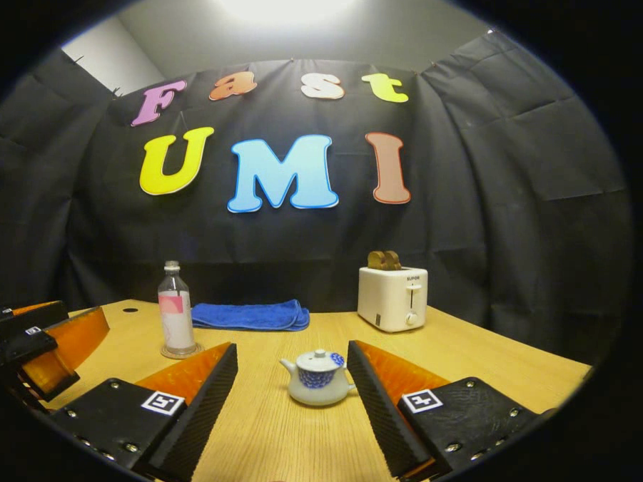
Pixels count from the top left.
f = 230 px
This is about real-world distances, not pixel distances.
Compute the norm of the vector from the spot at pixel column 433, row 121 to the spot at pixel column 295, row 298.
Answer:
103 cm
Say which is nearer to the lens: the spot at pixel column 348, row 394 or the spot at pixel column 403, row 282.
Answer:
The spot at pixel column 348, row 394
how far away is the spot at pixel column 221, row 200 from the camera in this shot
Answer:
72 cm
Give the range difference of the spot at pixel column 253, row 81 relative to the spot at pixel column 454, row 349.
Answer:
51 cm
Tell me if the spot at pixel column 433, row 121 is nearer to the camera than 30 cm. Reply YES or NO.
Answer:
NO
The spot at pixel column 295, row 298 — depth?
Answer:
71 cm
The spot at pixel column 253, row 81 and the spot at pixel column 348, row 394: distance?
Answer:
135 cm
